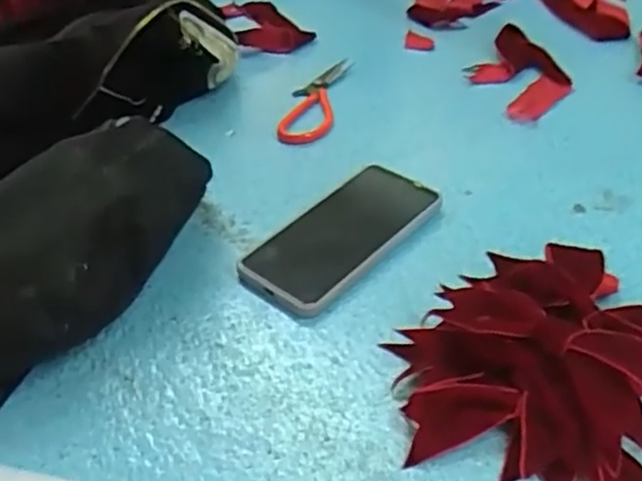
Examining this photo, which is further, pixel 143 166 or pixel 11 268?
pixel 143 166

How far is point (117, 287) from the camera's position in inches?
17.36

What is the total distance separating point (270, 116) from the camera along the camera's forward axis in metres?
0.682

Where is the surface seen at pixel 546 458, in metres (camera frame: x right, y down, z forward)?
(0.123, 0.119, 0.380)

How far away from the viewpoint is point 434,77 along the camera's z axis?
28.93 inches

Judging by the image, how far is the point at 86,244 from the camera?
17.35 inches

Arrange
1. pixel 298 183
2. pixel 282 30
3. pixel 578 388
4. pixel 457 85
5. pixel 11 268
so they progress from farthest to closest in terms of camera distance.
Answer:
1. pixel 282 30
2. pixel 457 85
3. pixel 298 183
4. pixel 11 268
5. pixel 578 388

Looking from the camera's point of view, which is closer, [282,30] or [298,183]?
[298,183]

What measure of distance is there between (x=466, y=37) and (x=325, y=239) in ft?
1.281

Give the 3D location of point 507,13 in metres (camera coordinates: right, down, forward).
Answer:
(0.219, -0.267, 0.816)

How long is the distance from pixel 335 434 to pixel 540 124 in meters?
0.380

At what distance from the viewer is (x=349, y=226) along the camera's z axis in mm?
538

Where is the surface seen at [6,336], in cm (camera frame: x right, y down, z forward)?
(-19.1, 5.9, 43.2)

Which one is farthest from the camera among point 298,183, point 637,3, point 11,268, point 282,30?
point 637,3

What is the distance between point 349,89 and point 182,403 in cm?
39.7

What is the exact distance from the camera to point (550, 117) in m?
0.660

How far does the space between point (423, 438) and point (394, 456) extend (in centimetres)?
2.0

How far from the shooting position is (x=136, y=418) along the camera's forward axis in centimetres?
42.8

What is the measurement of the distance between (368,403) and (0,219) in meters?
0.256

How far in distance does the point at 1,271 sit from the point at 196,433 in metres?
0.155

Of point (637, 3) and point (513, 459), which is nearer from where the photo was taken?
point (513, 459)

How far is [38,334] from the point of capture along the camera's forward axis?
0.427 metres

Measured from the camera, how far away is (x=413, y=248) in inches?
20.95
